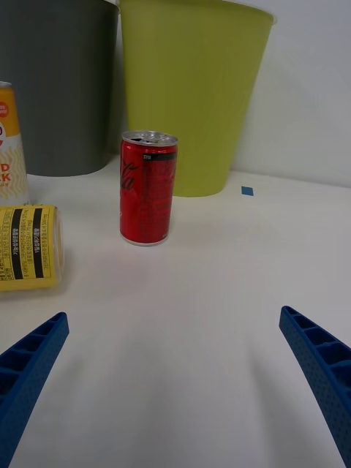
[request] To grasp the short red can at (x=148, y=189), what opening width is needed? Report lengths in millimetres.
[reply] 51 mm.
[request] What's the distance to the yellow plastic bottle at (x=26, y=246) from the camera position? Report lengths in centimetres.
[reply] 19.0 cm.
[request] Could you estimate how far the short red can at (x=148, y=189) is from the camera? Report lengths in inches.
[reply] 10.3 in.
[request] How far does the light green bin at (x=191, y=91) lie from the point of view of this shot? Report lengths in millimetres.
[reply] 341 mm.
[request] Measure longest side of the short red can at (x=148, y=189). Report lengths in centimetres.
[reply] 11.4 cm.
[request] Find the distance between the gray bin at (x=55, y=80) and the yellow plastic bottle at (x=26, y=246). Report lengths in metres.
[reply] 0.273 m.
